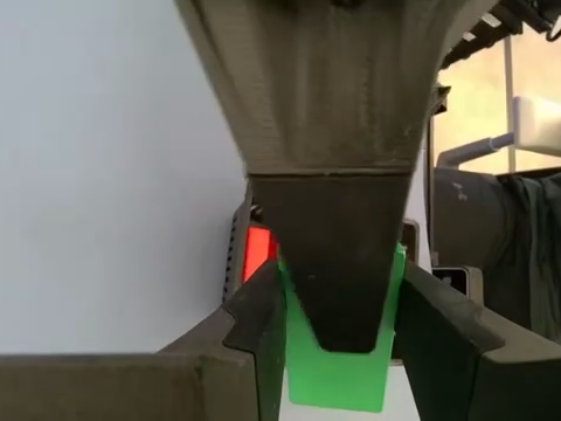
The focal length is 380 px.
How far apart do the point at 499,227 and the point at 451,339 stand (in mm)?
712

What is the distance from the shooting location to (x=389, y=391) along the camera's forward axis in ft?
1.113

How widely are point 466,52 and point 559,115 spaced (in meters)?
0.255

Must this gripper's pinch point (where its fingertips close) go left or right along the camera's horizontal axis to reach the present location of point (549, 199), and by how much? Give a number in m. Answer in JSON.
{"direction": "right", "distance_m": 0.489}

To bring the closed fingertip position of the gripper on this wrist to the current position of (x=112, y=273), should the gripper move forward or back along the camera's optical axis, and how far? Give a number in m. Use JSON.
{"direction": "forward", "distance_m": 0.133}

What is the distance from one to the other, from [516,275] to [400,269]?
70.4cm

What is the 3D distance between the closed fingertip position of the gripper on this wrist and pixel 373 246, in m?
0.046

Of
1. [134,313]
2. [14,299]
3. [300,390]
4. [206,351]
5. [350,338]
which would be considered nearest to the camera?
[206,351]

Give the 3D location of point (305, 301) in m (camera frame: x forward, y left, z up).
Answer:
(0.075, -0.005, -0.018)

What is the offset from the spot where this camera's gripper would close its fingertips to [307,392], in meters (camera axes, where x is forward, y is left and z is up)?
(0.007, 0.008, -0.036)

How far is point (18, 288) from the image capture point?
217 mm

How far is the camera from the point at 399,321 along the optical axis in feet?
0.299

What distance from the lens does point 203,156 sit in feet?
0.918

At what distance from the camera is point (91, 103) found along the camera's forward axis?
0.247 metres

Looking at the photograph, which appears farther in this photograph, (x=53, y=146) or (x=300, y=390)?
(x=53, y=146)

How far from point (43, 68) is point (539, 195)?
780 millimetres

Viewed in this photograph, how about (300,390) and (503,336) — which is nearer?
(503,336)

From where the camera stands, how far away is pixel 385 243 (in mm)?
64

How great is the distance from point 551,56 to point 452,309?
2.523 meters

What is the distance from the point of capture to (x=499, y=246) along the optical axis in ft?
2.210

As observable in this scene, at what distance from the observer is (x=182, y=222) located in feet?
0.875

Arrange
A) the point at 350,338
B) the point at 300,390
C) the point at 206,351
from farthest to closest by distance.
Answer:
the point at 300,390 → the point at 350,338 → the point at 206,351

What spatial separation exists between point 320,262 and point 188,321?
0.215 metres

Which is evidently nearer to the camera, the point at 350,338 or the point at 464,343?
the point at 464,343

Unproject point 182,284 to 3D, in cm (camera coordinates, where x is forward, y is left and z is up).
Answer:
(26.2, 6.6, -5.1)

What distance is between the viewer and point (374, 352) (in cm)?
10.5

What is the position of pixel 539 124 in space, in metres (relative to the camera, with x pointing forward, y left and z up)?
(0.705, -0.505, 0.168)
